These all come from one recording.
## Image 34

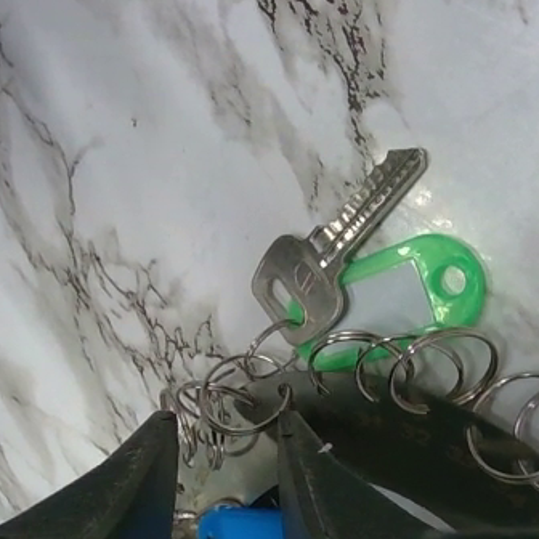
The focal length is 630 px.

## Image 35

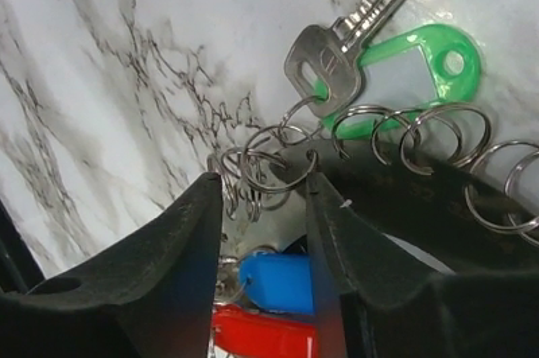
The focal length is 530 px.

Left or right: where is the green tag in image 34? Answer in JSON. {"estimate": "right"}
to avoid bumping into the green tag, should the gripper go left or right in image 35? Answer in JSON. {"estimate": "left"}
